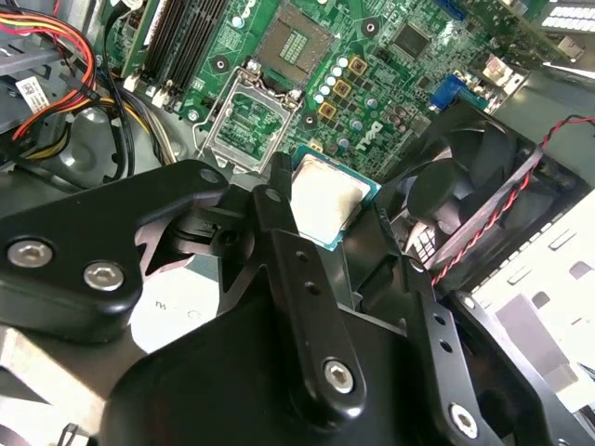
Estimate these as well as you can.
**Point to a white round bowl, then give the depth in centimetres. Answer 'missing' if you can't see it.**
missing

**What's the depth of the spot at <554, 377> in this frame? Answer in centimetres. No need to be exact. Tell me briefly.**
26 cm or so.

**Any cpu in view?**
yep

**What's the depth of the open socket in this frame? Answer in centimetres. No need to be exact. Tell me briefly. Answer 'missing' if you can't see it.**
Its depth is about 28 cm.

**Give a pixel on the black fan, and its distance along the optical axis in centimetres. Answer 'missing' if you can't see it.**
<464, 185>, 18 cm

